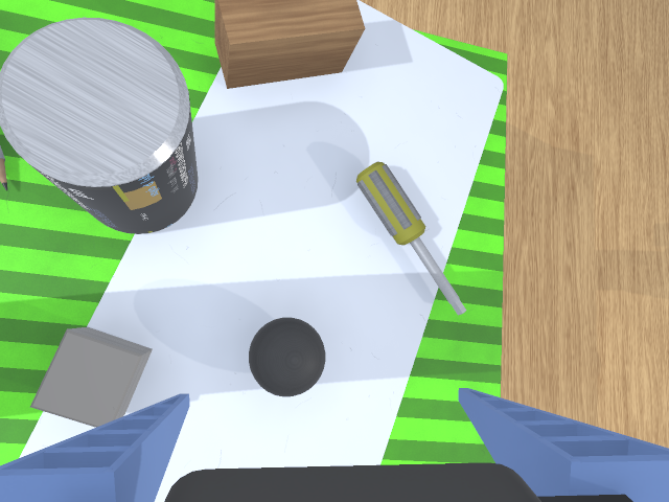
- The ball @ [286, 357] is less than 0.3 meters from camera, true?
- yes
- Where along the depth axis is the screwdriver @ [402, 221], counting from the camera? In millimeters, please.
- around 286 millimeters
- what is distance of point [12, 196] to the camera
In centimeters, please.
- around 23.9 centimeters
